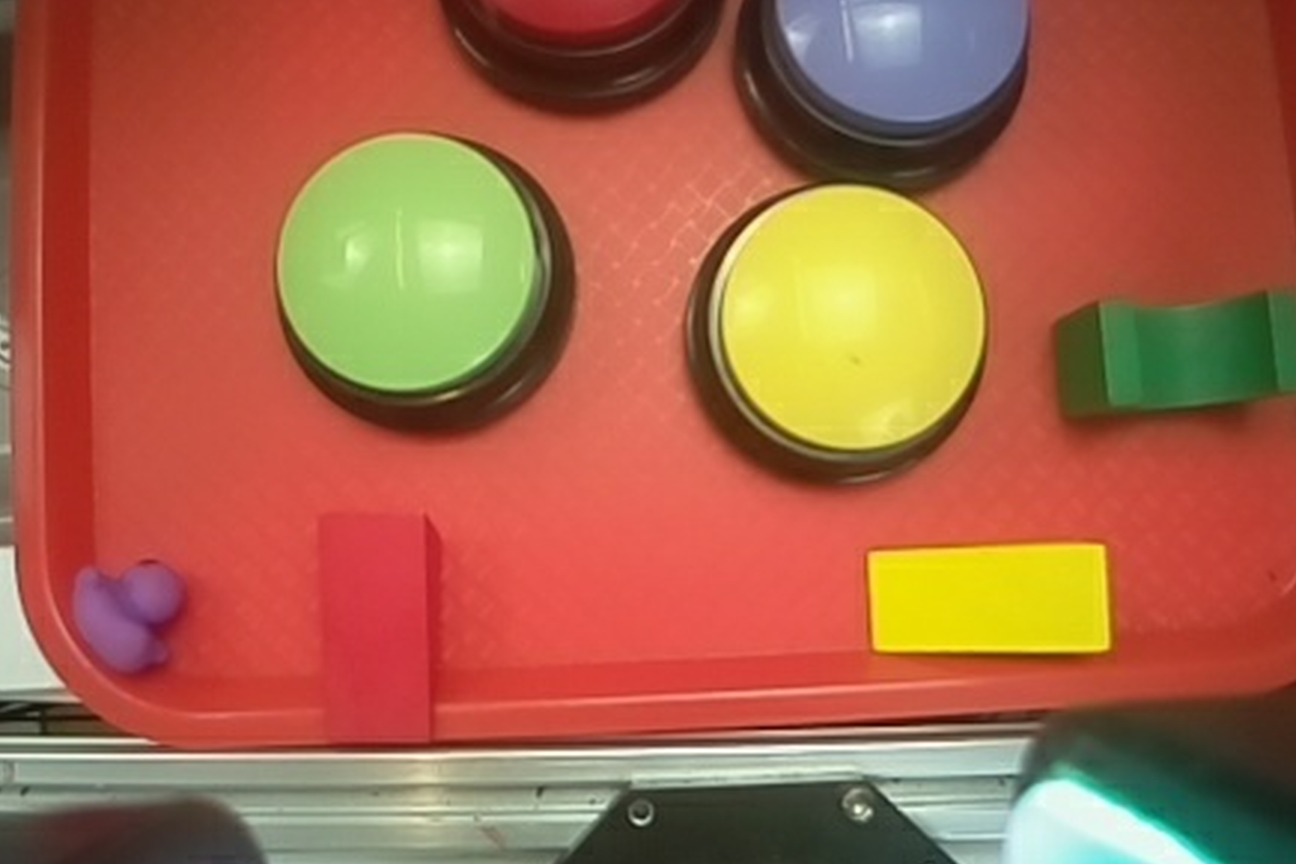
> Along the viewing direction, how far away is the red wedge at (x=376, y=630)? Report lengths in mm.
Approx. 275 millimeters
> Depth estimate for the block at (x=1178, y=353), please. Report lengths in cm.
Approx. 28 centimeters
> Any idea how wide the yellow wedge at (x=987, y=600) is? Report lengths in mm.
Approx. 31 millimeters
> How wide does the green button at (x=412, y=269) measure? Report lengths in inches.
Approx. 3 inches
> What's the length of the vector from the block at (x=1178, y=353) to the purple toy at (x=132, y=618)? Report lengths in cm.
Approx. 31 centimeters
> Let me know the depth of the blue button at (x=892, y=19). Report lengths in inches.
Approx. 10 inches
